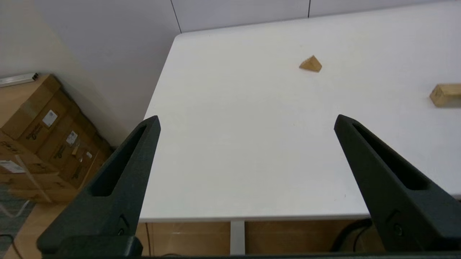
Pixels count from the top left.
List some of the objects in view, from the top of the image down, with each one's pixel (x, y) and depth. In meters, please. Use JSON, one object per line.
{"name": "wooden triangular block", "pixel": [312, 64], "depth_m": 0.529}
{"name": "silver metal bar", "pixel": [14, 80], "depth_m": 0.857}
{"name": "wooden block", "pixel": [442, 94], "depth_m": 0.402}
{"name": "brown cardboard box", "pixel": [20, 104], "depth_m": 0.778}
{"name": "brown cardboard box", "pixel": [36, 134], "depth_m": 0.818}
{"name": "brown cardboard box", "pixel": [71, 140], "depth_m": 0.968}
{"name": "brown cardboard box", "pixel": [98, 141], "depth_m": 1.138}
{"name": "brown cardboard box", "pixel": [8, 146], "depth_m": 0.787}
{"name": "brown cardboard box", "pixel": [45, 152], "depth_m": 0.853}
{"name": "brown cardboard box", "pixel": [103, 153], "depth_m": 1.176}
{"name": "brown cardboard box", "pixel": [9, 163], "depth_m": 0.877}
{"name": "brown cardboard box", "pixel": [77, 165], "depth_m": 1.010}
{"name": "brown cardboard box", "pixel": [53, 181], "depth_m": 0.968}
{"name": "brown cardboard box", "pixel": [62, 195], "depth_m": 1.076}

